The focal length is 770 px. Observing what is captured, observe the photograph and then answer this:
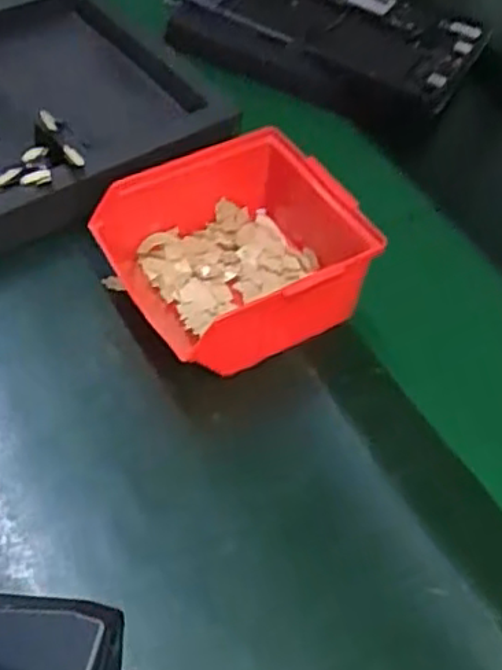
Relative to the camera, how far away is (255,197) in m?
0.506

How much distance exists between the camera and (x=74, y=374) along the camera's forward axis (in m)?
0.430

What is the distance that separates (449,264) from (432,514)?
0.645ft

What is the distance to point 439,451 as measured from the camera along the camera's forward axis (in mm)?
440

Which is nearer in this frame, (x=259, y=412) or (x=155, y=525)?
(x=155, y=525)

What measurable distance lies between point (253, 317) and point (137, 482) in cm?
10.6

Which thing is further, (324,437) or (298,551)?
(324,437)

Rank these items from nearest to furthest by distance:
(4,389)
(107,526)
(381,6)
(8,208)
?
(107,526) < (4,389) < (8,208) < (381,6)

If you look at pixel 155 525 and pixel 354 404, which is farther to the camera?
pixel 354 404

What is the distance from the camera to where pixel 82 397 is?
42.2 centimetres

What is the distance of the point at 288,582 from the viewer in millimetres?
379

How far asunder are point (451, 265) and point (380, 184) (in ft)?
0.279

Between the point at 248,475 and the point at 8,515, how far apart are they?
12.6cm

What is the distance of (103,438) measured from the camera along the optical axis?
412mm

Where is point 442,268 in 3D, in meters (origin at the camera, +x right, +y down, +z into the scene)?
(0.130, -0.045, 0.532)

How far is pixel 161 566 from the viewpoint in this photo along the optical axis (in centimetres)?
37.4

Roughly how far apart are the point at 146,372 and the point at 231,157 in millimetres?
144

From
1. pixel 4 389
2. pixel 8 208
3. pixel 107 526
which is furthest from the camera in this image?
pixel 8 208

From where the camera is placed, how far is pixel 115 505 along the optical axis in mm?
391

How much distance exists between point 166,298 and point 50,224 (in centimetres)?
8.8

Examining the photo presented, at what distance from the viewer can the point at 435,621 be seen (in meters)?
0.374

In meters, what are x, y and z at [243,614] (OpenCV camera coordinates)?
(-0.004, 0.134, 0.367)

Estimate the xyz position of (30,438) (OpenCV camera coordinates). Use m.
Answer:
(-0.117, 0.055, 0.403)
